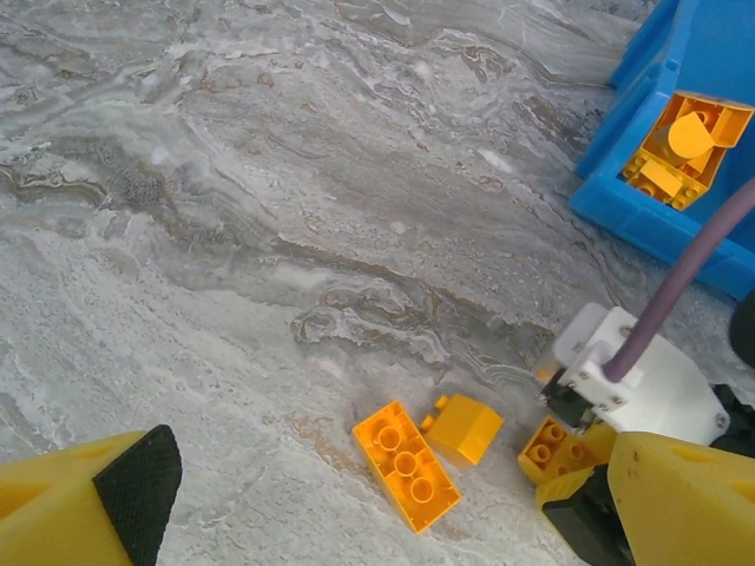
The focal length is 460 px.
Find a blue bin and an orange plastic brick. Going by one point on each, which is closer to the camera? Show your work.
Blue bin: at (667, 64), depth ≈ 31.0 cm
Orange plastic brick: at (413, 478), depth ≈ 25.3 cm
Depths: 25.3 < 31.0
Answer: orange plastic brick
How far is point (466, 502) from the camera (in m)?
0.272
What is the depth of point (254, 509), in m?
0.249
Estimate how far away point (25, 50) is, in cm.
34.2
